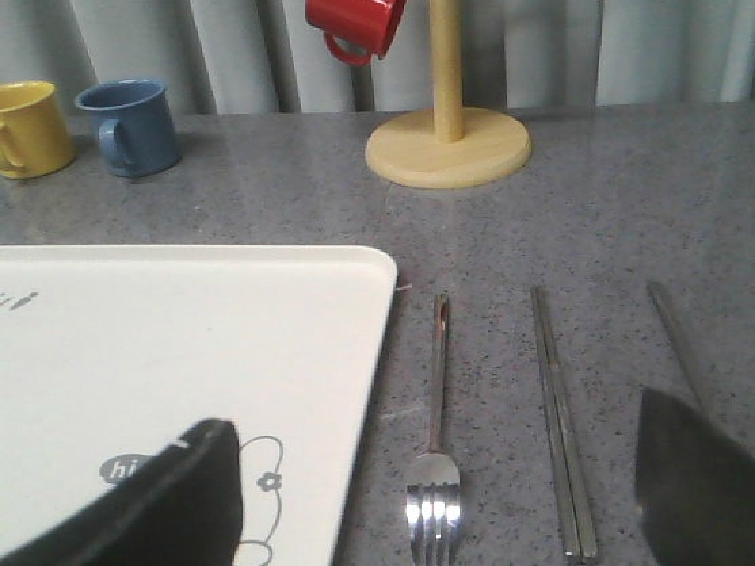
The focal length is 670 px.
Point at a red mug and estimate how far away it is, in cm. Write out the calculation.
Location: (357, 4)
Opposite edges: (307, 17), (400, 17)
Span in the image = 400 - 307 = 93 px
Actual span ≈ 7.4 cm
Distance from the camera = focal length * actual span / span in the image = 670 * 7.4 / 93 = 53.3 cm
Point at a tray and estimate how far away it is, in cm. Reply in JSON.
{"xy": [130, 343], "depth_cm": 40.5}
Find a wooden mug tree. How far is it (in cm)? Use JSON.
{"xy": [447, 146], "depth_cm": 58.1}
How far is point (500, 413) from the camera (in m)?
0.344
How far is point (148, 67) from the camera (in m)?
0.701
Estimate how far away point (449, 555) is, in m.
0.282
